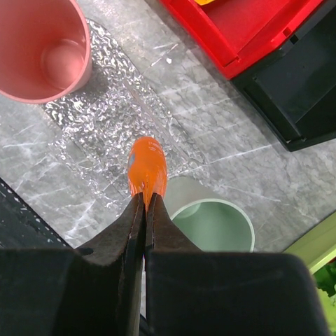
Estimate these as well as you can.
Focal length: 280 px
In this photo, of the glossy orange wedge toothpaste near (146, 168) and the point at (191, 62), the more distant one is the point at (191, 62).
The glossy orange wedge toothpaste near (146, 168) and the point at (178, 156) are 20 cm apart.
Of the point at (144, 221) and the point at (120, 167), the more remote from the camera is the point at (120, 167).
